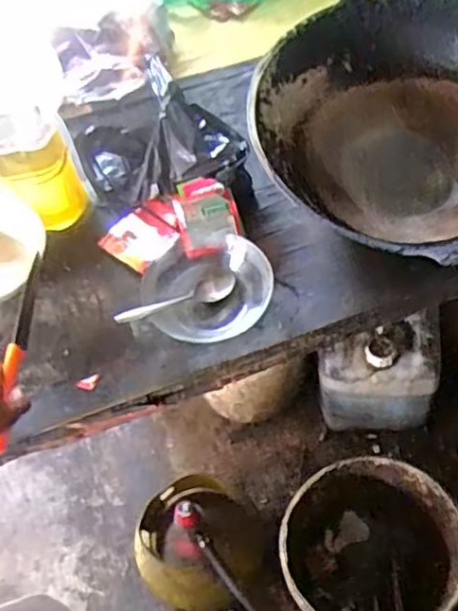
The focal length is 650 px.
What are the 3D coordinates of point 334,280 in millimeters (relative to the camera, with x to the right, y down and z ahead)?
(139, -31, 840)

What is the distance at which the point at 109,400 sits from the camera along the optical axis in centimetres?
78.4

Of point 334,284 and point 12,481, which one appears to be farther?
point 12,481

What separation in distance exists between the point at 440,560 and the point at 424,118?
83.9 cm

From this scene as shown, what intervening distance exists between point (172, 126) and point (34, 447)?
0.452m

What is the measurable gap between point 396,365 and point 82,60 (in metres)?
0.747

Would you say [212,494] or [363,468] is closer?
[363,468]

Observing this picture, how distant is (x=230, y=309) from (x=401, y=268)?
0.225 metres

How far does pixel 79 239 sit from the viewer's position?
90.0 cm

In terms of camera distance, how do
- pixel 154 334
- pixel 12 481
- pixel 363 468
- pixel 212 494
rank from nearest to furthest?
pixel 154 334, pixel 363 468, pixel 212 494, pixel 12 481

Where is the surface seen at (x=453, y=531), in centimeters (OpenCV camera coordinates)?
(38.7, 38.9, 104.3)

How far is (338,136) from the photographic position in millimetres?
933

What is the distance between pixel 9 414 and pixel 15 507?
860 millimetres

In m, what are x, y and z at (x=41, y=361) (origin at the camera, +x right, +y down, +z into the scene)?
(-0.225, 0.072, 0.811)

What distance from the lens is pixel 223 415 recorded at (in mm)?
1480

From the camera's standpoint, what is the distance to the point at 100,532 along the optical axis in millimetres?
1393

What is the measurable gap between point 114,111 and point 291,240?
343mm

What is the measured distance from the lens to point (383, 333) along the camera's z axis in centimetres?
127.1

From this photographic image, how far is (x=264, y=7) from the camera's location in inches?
45.39

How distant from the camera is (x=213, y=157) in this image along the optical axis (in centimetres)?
86.5

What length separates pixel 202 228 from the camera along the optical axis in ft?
2.840

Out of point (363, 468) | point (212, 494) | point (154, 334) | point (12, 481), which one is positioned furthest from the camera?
point (12, 481)

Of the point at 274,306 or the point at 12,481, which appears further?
the point at 12,481
